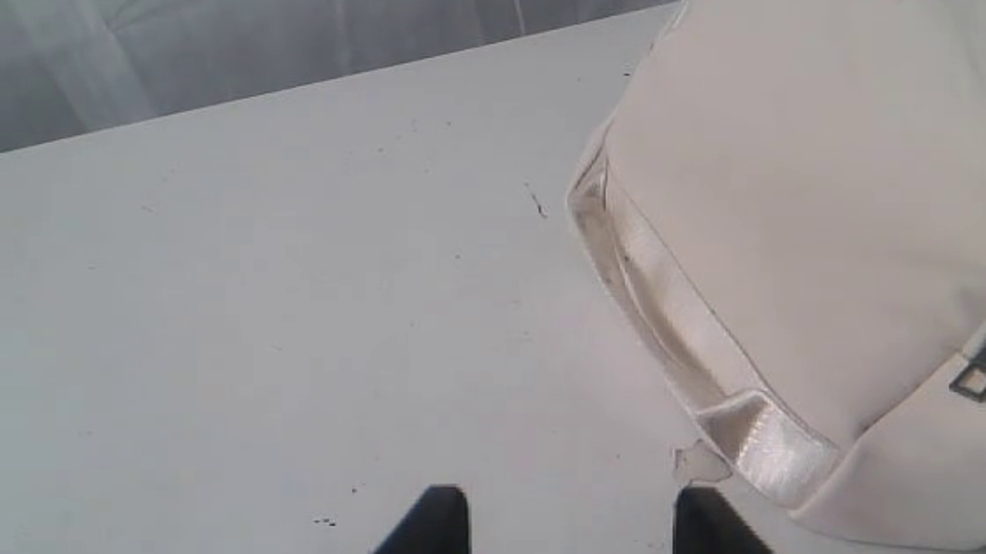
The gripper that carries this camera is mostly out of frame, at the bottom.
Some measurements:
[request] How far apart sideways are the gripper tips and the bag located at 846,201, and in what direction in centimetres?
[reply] Right 9.3 cm
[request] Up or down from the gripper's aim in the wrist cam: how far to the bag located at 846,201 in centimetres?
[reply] Up 0.7 cm
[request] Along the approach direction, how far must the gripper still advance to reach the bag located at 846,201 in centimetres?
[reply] 18.2 cm
